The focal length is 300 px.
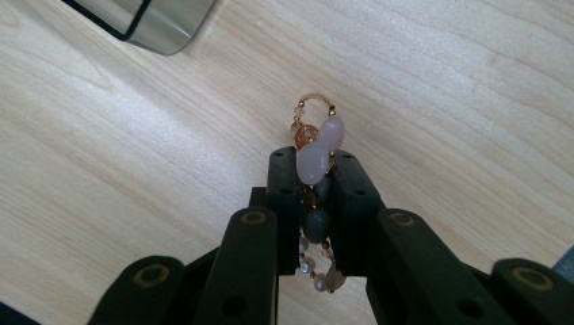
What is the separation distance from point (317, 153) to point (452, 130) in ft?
0.275

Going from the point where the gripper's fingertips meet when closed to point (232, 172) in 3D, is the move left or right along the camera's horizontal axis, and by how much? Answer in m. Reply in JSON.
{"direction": "left", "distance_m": 0.035}

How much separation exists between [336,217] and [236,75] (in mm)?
84

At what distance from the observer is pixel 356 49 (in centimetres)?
13.2

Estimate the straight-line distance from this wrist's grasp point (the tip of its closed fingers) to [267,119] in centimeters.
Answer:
4.1

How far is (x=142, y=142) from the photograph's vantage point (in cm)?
14.2

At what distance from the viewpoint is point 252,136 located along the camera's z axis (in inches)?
5.50

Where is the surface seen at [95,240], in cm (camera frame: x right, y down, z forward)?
(-9.9, 4.0, 15.1)

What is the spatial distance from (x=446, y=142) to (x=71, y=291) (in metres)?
0.207

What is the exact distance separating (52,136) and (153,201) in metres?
0.058

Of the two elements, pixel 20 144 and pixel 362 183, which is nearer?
pixel 362 183

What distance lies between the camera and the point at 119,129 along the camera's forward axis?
0.141 metres

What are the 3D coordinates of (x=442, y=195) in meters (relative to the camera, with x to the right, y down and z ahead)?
(0.075, 0.016, 0.142)

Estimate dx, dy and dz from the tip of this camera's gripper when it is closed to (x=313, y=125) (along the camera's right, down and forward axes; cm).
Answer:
(0.4, -2.4, 2.5)

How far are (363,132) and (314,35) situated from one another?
0.049 metres

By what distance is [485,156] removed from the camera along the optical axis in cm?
13.8

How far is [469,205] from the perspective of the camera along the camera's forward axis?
0.143 m

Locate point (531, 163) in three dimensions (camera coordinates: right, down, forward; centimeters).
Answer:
(11.6, 0.0, 13.8)

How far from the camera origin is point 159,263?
0.200 ft

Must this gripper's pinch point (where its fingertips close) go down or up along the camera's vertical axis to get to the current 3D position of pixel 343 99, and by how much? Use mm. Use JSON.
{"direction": "up", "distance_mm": 35}

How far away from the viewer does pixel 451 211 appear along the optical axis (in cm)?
14.3

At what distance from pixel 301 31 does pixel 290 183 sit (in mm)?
80

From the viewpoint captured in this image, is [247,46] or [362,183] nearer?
[362,183]

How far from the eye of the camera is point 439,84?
0.133 m
